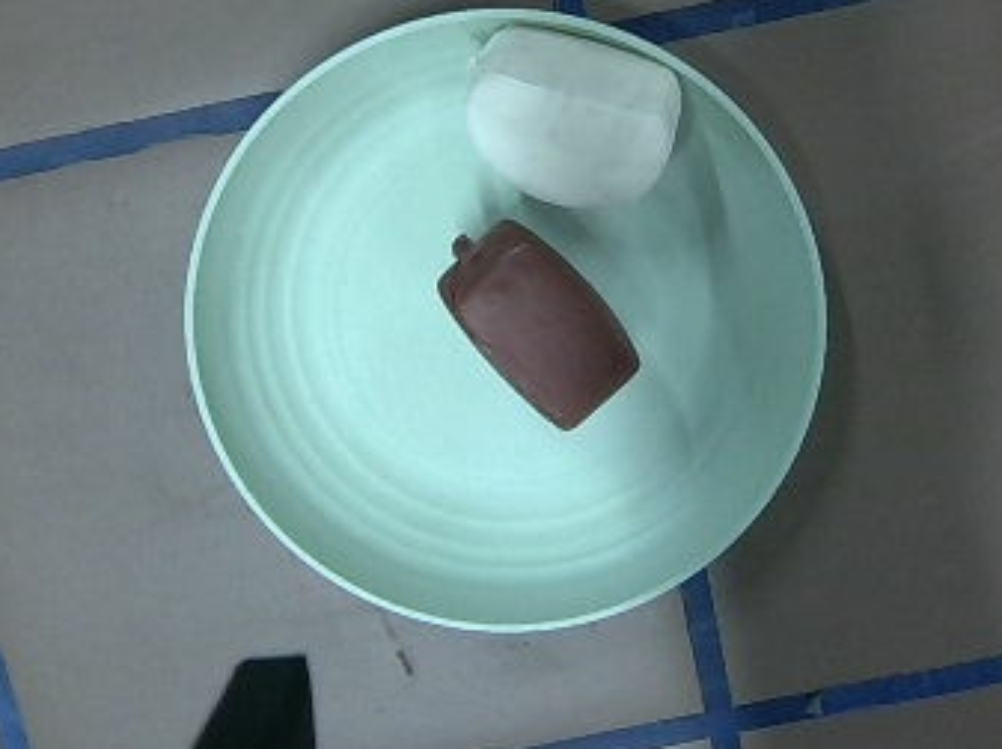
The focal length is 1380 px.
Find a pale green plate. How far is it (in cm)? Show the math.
Location: (367, 435)
Endpoints: (188, 321), (825, 321)
Size in the image = 825 - 188 = 637 px
Actual size ≈ 19.9 cm
Distance = focal length × actual size / size in the image = 1380 × 19.9 / 637 = 43.1 cm
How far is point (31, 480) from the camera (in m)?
0.462
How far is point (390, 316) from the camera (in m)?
0.451
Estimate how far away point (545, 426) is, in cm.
45.7
